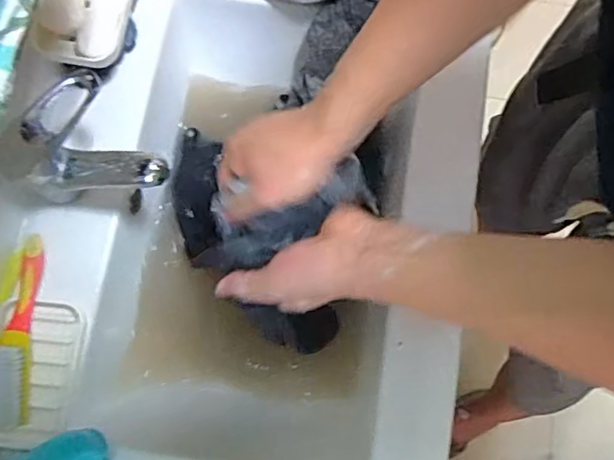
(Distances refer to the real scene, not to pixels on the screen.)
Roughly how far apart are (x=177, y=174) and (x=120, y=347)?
0.201m

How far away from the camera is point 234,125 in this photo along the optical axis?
694mm

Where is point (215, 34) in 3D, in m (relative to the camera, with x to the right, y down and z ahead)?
(-0.105, -0.224, 0.651)

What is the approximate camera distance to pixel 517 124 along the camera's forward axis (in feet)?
2.234

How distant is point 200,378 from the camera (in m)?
0.621

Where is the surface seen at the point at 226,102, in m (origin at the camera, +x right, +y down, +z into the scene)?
(-0.098, -0.155, 0.693)

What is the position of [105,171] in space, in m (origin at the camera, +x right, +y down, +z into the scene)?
(-0.179, -0.053, 0.510)

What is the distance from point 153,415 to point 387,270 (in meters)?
0.329

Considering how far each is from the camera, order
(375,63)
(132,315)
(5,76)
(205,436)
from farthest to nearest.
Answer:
1. (132,315)
2. (205,436)
3. (375,63)
4. (5,76)

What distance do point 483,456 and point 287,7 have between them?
109.3cm

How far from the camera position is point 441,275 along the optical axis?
0.393 m

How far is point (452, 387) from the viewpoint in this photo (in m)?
0.538

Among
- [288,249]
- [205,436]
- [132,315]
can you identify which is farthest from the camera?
[132,315]

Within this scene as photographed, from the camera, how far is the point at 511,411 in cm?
115.2

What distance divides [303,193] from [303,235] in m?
0.035

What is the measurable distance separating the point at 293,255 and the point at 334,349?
0.220m

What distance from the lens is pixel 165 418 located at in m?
0.595

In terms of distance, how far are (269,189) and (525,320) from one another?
20.6 cm

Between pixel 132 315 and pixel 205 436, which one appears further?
pixel 132 315

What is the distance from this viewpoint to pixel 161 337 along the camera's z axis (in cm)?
62.9

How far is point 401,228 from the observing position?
0.427 metres

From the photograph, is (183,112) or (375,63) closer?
(375,63)
